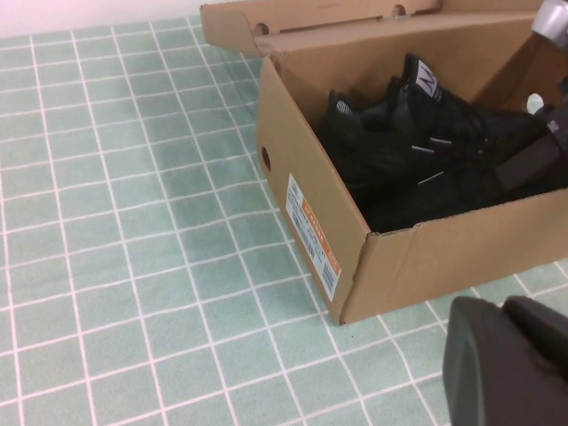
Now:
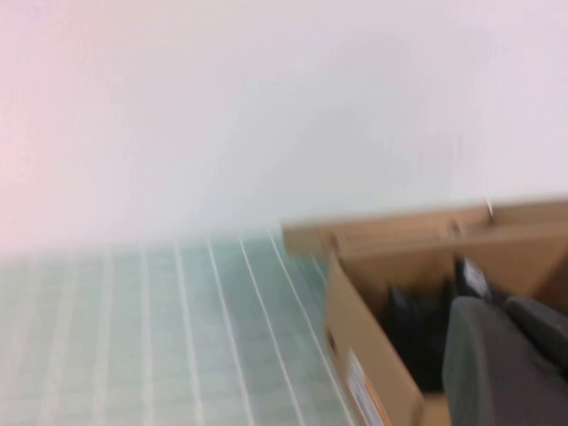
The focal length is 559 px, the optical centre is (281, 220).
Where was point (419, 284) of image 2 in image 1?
[359, 82]
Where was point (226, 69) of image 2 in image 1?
out of view
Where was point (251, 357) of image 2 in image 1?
[170, 170]
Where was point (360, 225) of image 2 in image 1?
[291, 5]
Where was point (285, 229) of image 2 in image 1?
[201, 12]
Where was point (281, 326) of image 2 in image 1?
[203, 132]
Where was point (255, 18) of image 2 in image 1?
out of view
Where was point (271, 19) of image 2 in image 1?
out of view
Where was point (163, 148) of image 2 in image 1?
out of view
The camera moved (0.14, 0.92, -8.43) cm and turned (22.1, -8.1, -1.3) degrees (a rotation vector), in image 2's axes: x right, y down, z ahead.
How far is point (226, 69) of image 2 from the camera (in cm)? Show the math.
In image 1: out of view, so can't triangulate
Estimated depth ≈ 67.0 cm
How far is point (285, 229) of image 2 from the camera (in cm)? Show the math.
In image 1: (201, 12)
Lens distortion: small
Corrected for the turn = (201, 12) rotated by (-22.1, 8.1, 1.3) degrees = (286, 237)
Shift in y = 237 − 229 = 8 px, too small to triangulate
Estimated depth ≈ 72.7 cm
